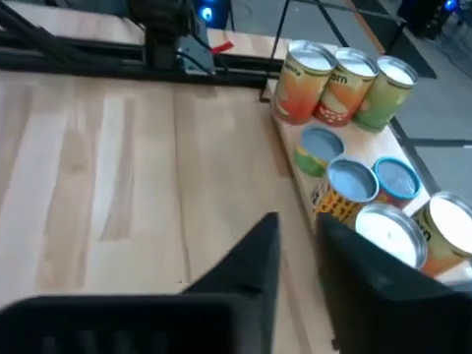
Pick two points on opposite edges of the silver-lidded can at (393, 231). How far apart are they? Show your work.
Actual size ≈ 6.8 cm
Endpoints: (360, 209), (427, 254)
Size in the image = √((427 − 360)² + (254 − 209)²) = 81 px
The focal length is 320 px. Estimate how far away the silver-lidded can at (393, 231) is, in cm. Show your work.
Distance = focal length × actual size / size in the image = 320 × 6.8 / 81 = 26.9 cm
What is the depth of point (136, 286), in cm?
33.0
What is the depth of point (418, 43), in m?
3.02
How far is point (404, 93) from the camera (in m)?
0.47
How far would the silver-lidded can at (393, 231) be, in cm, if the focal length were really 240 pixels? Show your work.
Distance = focal length × actual size / size in the image = 240 × 6.8 / 81 = 20.1 cm
